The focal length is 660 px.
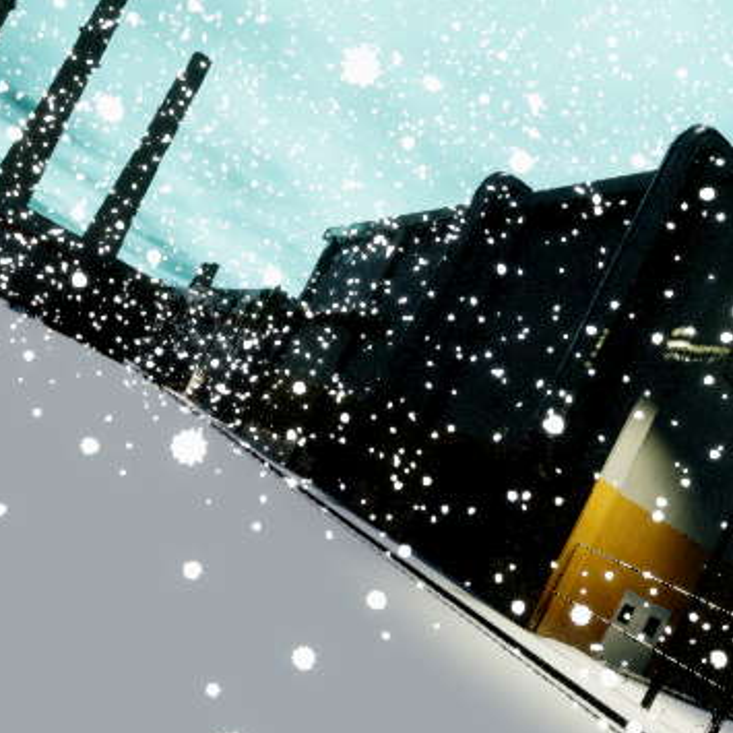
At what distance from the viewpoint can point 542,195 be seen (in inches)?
1111

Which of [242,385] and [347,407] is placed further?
[242,385]

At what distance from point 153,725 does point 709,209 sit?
21.7 m

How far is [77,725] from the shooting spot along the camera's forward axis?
4.33m

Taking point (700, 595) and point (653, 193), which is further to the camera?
point (653, 193)

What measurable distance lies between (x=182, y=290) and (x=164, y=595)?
252 ft

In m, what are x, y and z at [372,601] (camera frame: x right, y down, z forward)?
(0.06, 2.13, 5.78)

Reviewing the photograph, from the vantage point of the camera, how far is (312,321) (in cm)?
4142

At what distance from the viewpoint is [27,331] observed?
4447 cm

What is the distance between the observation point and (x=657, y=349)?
65.1 feet

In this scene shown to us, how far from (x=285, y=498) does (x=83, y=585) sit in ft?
56.1

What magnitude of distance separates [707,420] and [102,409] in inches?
803

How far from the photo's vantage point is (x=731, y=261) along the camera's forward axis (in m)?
21.4

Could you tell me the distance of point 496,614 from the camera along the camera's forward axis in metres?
18.9

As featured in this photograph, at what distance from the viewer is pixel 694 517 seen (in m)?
22.2

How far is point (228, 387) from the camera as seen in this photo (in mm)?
49805

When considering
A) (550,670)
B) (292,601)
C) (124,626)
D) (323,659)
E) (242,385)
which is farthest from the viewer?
(242,385)

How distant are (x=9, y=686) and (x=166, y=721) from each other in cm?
119

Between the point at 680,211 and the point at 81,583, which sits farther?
the point at 680,211

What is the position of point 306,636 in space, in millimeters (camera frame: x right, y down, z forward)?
(-825, 3743, 8794)

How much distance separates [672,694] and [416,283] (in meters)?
22.1

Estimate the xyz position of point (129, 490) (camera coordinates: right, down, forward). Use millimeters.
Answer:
(-4500, 2386, 12403)

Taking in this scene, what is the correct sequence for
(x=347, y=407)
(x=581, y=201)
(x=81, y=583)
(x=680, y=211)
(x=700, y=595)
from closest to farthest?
1. (x=81, y=583)
2. (x=700, y=595)
3. (x=680, y=211)
4. (x=581, y=201)
5. (x=347, y=407)
